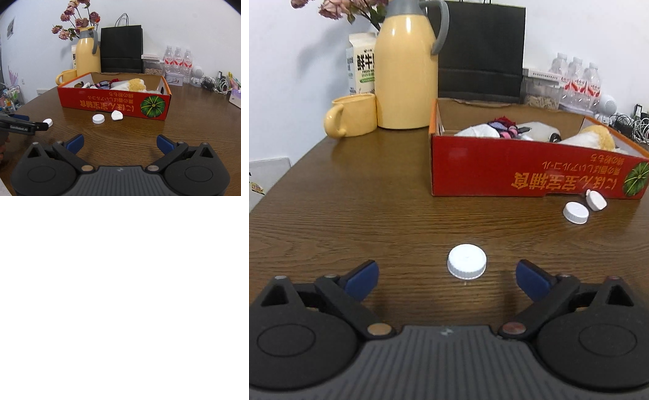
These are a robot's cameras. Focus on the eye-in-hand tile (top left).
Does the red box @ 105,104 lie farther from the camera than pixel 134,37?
No
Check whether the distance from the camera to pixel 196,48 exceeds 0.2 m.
Yes
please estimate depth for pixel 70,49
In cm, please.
76.1
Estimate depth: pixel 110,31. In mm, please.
546
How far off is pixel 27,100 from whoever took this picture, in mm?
1258
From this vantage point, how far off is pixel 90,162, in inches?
6.6
